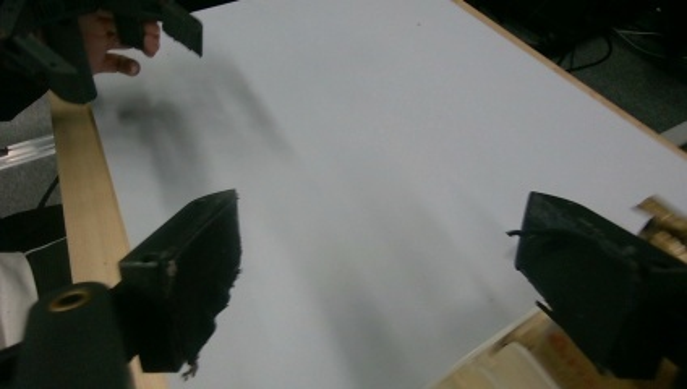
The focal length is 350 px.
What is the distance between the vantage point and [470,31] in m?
0.47

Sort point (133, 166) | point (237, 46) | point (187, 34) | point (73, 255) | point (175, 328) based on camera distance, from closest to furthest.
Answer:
1. point (175, 328)
2. point (187, 34)
3. point (73, 255)
4. point (133, 166)
5. point (237, 46)

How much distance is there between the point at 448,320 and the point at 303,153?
0.20m

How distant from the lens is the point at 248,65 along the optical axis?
1.407 ft

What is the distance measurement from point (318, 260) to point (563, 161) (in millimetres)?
260

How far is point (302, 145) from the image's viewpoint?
1.168 feet

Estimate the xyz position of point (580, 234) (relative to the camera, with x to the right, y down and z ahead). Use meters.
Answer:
(0.050, 0.008, 0.074)

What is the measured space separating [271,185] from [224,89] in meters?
0.15

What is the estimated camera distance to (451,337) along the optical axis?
25.2cm

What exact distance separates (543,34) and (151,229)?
5.581 feet

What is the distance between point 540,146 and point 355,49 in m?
0.25

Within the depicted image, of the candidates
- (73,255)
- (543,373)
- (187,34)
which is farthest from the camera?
(73,255)

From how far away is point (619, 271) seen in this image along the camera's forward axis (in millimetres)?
65

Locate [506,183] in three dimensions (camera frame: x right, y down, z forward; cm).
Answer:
(15.4, -0.9, 33.1)

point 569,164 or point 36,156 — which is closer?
point 569,164

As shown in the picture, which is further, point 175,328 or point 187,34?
point 187,34

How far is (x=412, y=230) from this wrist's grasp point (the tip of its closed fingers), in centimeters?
19.7

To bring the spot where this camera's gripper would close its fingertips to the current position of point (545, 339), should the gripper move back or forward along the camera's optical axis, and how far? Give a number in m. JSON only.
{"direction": "forward", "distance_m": 0.086}

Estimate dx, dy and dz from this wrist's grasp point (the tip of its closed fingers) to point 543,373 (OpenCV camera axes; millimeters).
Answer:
(96, 87, 69)

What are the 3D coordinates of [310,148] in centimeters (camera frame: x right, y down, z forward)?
(-3.3, -4.6, 35.4)

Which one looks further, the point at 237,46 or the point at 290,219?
the point at 237,46

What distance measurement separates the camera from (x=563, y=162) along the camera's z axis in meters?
0.35

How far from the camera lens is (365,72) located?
1.385 ft

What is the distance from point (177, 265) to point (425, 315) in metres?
0.23

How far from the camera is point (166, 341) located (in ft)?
0.21

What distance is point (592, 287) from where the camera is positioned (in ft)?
0.23

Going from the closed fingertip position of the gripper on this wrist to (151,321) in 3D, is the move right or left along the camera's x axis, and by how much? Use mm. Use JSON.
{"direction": "left", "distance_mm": 44}
